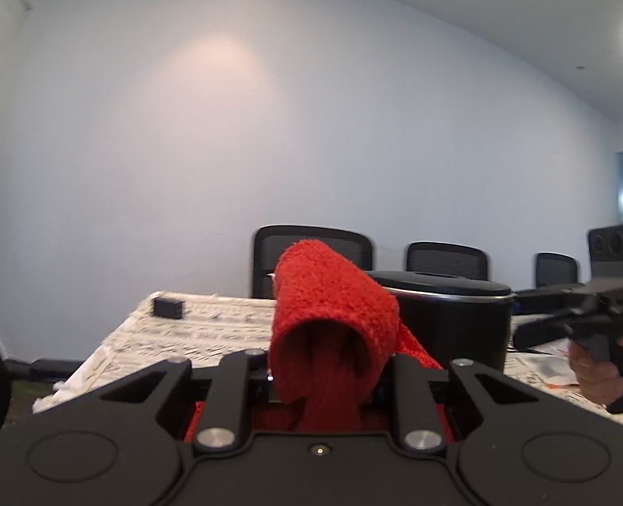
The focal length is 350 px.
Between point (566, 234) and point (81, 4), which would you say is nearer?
point (81, 4)

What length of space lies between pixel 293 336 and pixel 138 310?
2.599 feet

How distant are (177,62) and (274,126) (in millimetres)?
732

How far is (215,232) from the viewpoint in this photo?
188.3cm

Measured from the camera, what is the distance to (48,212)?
1596 mm

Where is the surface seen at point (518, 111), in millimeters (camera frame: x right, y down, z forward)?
(1739, -1195, 2453)

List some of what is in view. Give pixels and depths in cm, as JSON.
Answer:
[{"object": "folded red cloth", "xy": [333, 313], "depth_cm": 8.9}, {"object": "small black box", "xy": [167, 307], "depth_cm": 74.3}]

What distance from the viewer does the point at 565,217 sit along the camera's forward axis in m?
2.610

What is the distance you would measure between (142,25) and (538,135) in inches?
125.73

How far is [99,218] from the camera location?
5.560ft

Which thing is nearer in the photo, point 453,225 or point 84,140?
point 84,140

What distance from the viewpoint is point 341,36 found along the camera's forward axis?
2041 mm

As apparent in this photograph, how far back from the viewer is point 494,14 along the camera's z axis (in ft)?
6.683

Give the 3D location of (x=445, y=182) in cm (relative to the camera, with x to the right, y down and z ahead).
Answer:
(90.0, -47.6, 224.2)

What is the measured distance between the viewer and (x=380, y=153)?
6.955ft

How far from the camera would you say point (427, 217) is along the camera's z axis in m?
2.209

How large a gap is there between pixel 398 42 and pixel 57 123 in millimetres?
2310

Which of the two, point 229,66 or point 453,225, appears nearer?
point 229,66
